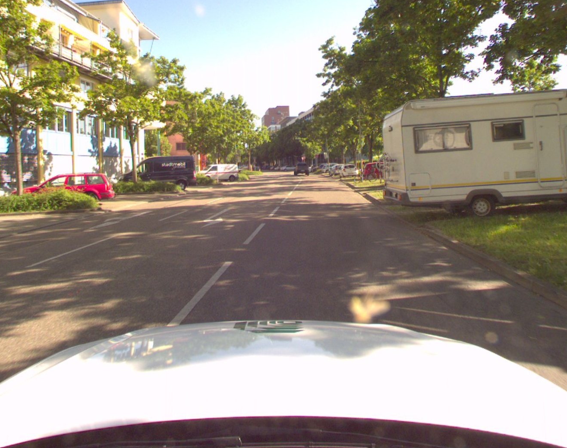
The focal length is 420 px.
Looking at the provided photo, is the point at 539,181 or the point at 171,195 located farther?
the point at 171,195

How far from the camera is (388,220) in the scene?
37.9 feet

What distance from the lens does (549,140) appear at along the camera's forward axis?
994 cm

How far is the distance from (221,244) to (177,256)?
121 cm

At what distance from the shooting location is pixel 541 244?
23.9ft

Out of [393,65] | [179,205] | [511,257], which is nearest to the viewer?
[511,257]

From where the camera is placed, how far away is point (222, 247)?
8018 millimetres

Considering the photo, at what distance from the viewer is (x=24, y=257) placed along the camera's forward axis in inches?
316

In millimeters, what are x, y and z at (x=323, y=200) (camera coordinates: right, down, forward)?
(1664, -1018, 18035)

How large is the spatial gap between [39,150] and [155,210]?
15.2 meters

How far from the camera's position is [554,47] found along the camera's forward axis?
9.14 m

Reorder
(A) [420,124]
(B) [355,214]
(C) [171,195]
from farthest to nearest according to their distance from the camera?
1. (C) [171,195]
2. (B) [355,214]
3. (A) [420,124]

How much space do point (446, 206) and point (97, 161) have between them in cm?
3098

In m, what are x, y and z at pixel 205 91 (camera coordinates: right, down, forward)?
(-7.35, -12.20, 37.51)

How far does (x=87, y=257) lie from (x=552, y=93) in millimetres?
10635

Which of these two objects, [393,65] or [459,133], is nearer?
[459,133]

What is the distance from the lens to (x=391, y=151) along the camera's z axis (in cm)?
1127

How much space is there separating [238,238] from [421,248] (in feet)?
11.7

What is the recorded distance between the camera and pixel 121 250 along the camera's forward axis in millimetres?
8261

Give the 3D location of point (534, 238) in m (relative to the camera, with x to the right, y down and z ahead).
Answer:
(4.34, 0.21, 7.64)

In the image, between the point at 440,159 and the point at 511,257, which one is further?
the point at 440,159

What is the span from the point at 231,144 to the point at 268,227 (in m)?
43.4

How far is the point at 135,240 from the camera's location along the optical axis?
9.38m
